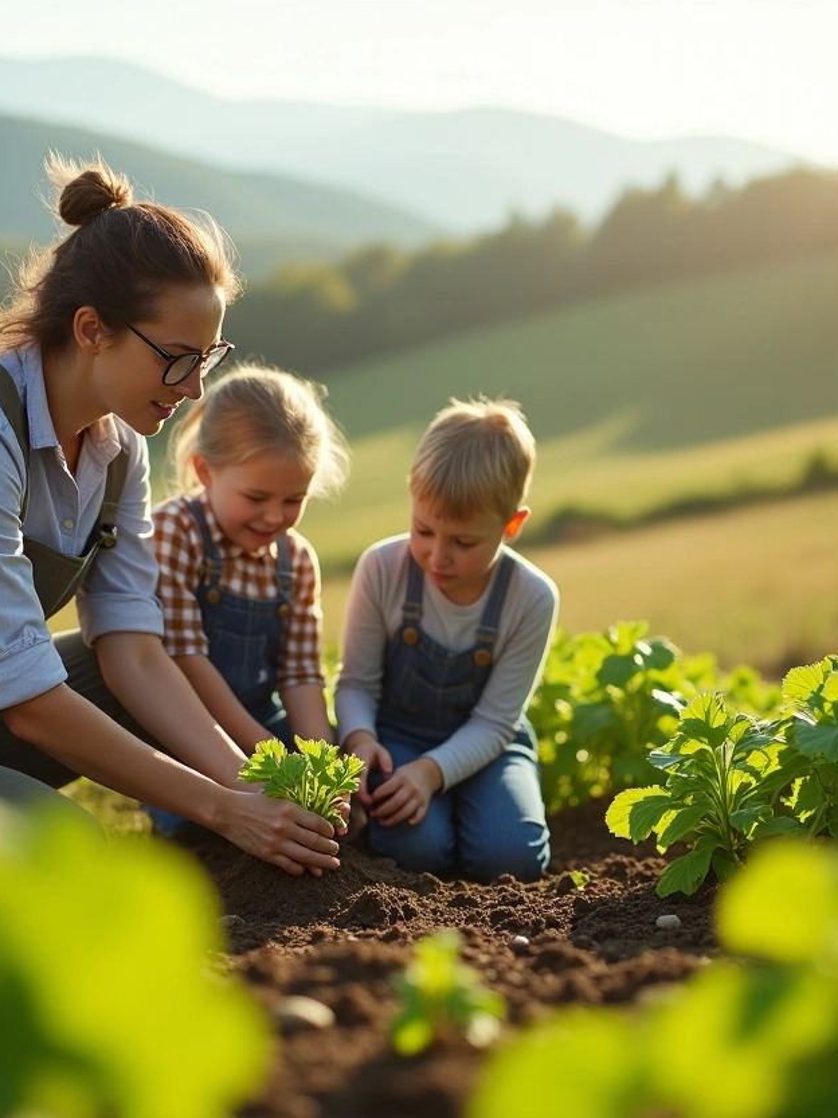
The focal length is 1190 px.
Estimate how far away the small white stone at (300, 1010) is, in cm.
170.5
